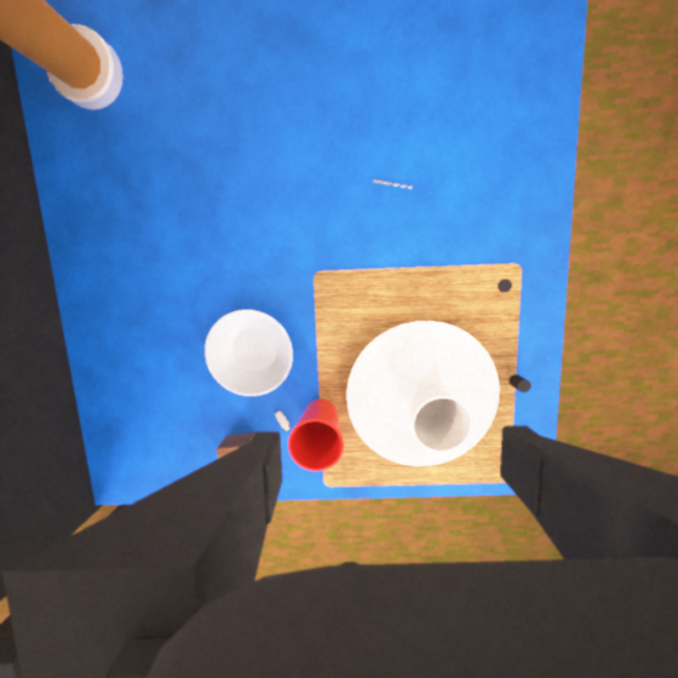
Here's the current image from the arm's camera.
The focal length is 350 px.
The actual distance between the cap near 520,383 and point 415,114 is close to 401 mm.
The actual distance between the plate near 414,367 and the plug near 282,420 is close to 221 mm.
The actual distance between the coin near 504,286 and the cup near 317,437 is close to 352 mm.
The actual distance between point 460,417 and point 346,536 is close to 1320 mm.
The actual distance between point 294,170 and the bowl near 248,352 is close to 272 mm.
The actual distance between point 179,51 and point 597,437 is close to 1788 mm.
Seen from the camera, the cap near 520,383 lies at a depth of 501 mm.
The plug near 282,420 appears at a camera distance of 544 mm.
